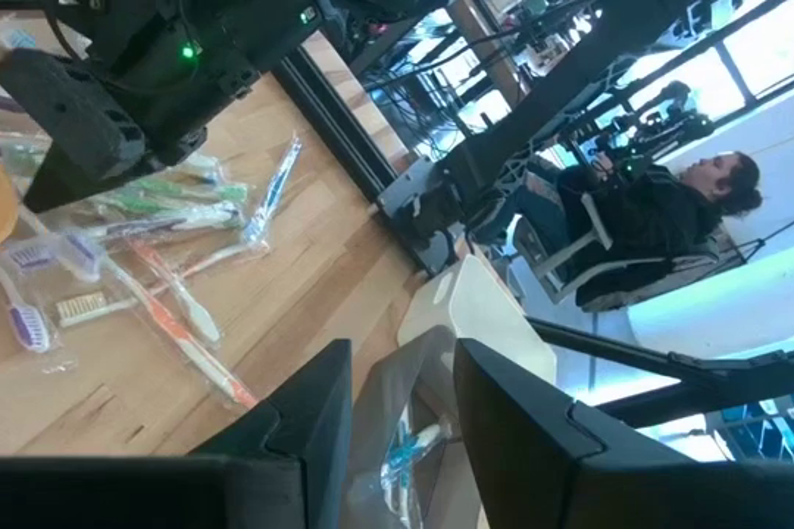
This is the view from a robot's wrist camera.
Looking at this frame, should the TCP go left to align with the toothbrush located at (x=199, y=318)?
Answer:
yes
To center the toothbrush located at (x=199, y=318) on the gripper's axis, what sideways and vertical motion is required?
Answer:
Shift 140 mm left and 104 mm down.
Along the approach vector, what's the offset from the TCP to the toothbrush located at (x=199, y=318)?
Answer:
The toothbrush located at (x=199, y=318): 232 mm.
